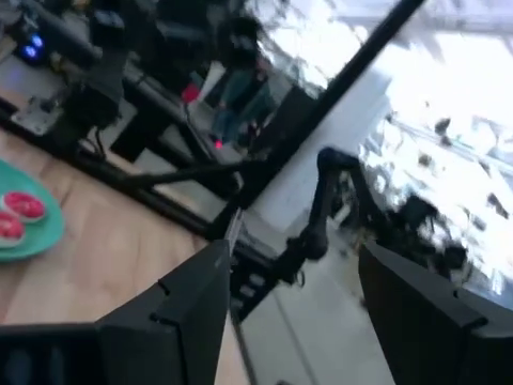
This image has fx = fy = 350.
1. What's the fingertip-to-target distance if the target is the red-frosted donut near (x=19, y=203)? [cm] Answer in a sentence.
From the fingertips, the distance to the red-frosted donut near (x=19, y=203) comes to 45.0 centimetres.
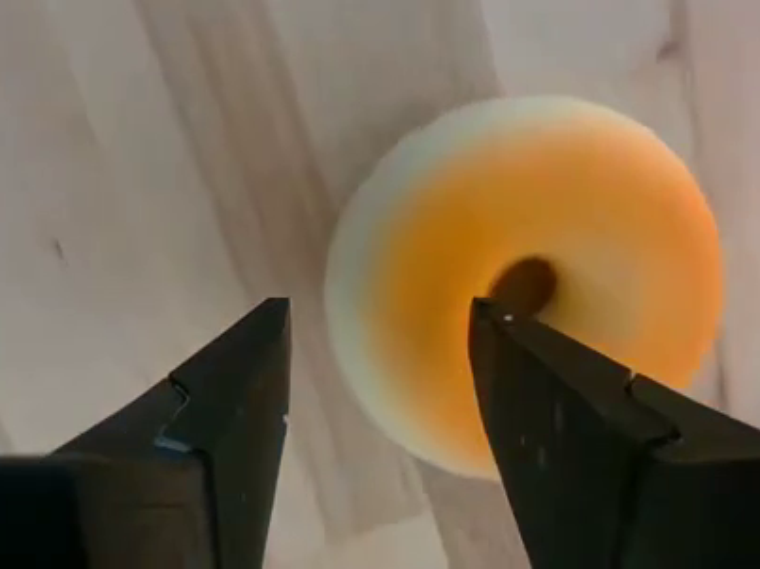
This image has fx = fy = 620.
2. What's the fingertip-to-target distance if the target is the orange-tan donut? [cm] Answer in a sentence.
From the fingertips, the distance to the orange-tan donut comes to 3.9 centimetres.
